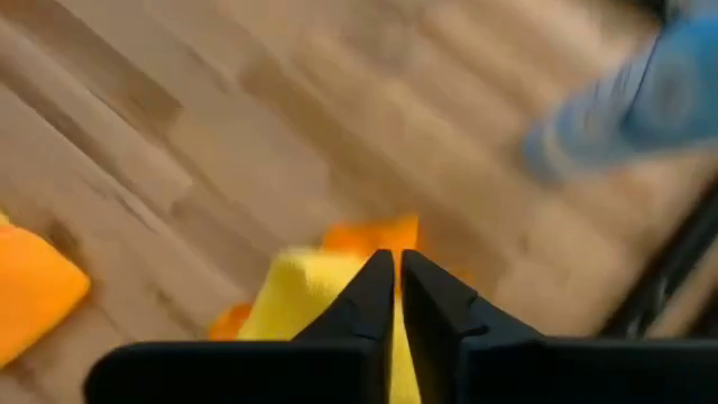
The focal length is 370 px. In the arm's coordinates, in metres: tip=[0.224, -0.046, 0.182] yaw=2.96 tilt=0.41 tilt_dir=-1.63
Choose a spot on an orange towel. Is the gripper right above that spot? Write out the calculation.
Orange towel: at (43, 282)
Going straight down, the gripper lands at: (390, 238)
Gap right in the picture ≈ -0.271 m
Gap up in the picture ≈ -0.036 m
Picture right, in the arm's axes = (cos(yaw), sin(yaw)) = (cos(2.96), sin(2.96)) = (-0.984, 0.181)
Picture up, in the arm's axes = (-sin(yaw), cos(yaw)) = (-0.181, -0.984)
Move = gap right · picture right + gap up · picture up = -0.271 · (-0.984, 0.181) + (-0.036) · (-0.181, -0.984) = (0.273, -0.014) m
New position = tip + move = (0.224, -0.046) + (0.273, -0.014) = (0.497, -0.060) m
Distance to move = √(0.273² + (-0.014)²) = 0.273 m
Lined up (within 0.02 m)? 0.273 ≥ 0.02, so no
